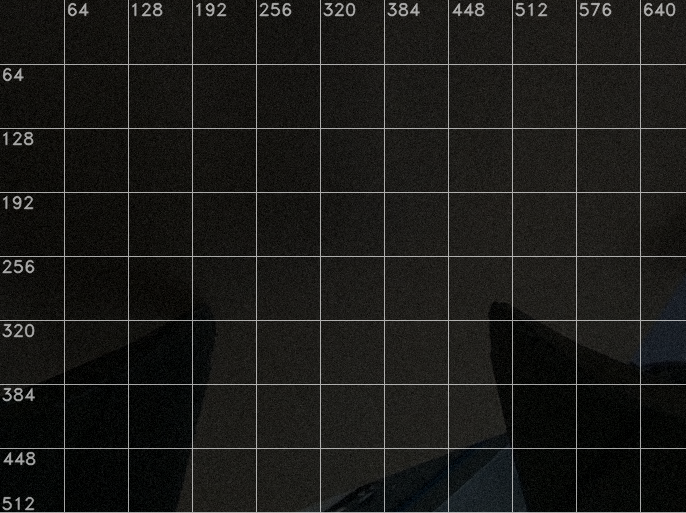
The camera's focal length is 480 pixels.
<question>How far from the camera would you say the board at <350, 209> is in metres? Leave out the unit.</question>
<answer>0.168</answer>
